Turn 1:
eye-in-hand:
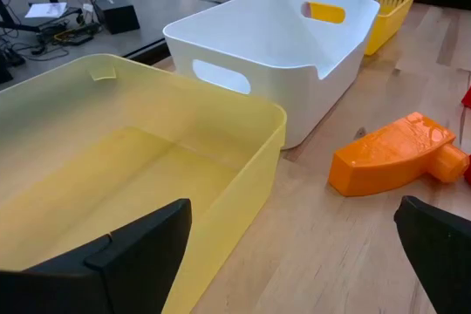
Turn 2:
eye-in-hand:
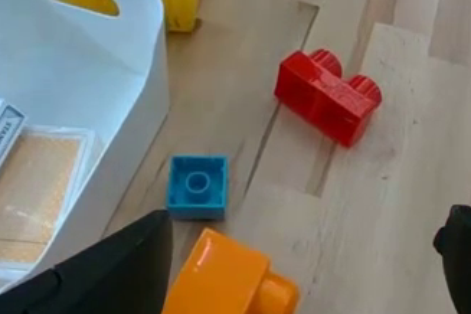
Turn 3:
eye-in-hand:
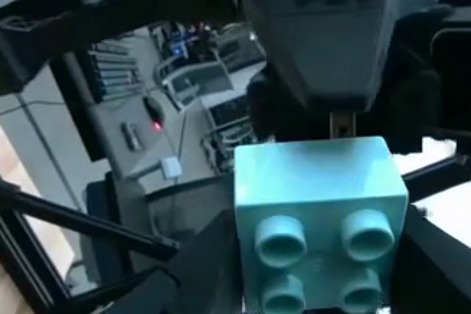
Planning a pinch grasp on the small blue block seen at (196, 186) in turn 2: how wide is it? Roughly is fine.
about 3 cm

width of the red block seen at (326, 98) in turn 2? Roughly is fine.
about 4 cm

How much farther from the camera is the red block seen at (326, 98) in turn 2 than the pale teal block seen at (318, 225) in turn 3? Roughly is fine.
20 cm

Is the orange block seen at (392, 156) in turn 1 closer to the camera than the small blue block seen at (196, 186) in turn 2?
yep

